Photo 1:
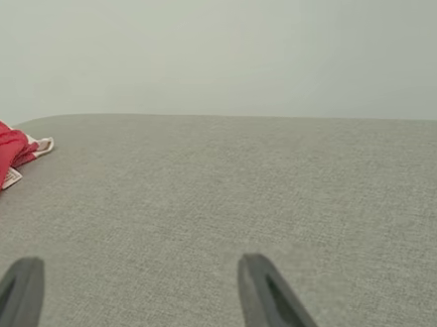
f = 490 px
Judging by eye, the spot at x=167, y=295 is 9.7 in from the camera.
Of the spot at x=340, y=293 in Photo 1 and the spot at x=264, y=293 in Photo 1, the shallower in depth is the spot at x=264, y=293 in Photo 1.
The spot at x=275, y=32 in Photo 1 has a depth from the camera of 24.0 in.
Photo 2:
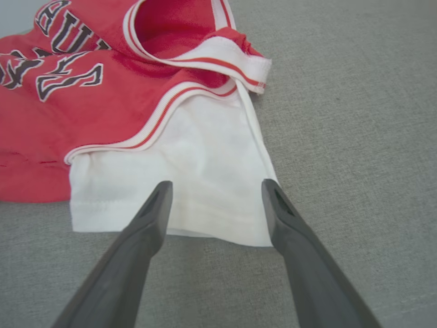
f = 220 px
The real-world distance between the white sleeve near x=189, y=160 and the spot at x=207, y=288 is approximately 3.2 in.
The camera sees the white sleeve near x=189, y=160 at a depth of 5.8 in.
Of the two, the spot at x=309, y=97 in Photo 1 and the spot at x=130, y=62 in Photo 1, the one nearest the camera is the spot at x=309, y=97 in Photo 1.
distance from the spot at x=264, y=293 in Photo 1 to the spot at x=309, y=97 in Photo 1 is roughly 21.5 in
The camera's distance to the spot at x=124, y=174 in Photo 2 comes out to 5.4 in.
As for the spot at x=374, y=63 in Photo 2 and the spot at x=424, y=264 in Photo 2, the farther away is the spot at x=374, y=63 in Photo 2.
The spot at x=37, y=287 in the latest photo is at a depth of 5.8 in.
